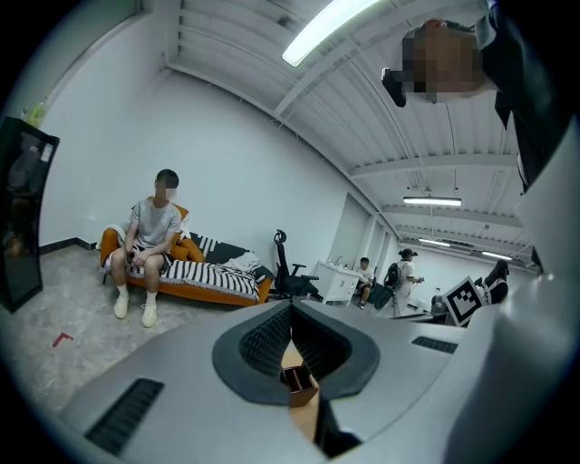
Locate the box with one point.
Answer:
[299, 384]

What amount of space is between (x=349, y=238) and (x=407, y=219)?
7.968 feet

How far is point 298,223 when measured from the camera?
232.8 centimetres

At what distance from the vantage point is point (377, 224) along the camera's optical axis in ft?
13.332

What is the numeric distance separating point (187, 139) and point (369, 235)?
451.5 cm

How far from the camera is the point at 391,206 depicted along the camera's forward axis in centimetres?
342.4

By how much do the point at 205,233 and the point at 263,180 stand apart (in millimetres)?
1086

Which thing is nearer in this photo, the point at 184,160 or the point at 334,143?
the point at 184,160

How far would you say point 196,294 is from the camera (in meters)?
1.043

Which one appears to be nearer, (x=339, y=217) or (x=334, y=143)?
(x=334, y=143)

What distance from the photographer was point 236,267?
1.578m

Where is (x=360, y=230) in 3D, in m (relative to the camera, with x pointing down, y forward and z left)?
(-0.090, 3.558, -1.997)

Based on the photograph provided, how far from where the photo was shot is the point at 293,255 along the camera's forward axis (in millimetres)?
2351

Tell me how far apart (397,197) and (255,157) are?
3413 mm

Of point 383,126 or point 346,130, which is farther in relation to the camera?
point 346,130

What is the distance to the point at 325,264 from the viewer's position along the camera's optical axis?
8.372 feet

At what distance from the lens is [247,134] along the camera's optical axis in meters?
1.688

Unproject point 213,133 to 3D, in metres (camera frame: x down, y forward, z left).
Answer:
(-1.331, 1.451, 0.990)
